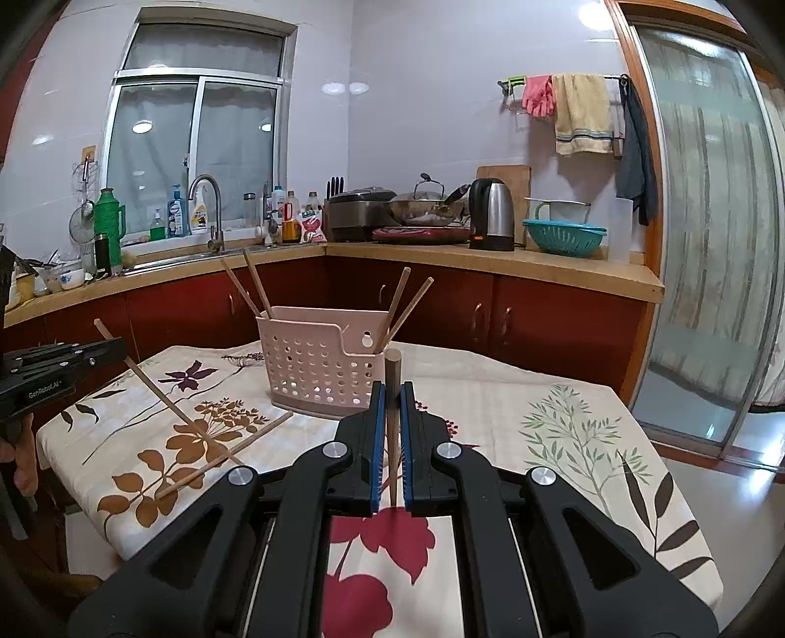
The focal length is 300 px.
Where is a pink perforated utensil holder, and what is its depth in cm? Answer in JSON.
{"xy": [323, 364], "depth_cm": 38.9}
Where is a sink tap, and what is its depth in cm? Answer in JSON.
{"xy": [216, 240], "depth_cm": 119.7}
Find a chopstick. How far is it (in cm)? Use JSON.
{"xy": [244, 444], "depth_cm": 33.8}
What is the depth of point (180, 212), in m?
1.131
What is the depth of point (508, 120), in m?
1.050
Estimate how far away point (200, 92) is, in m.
1.061
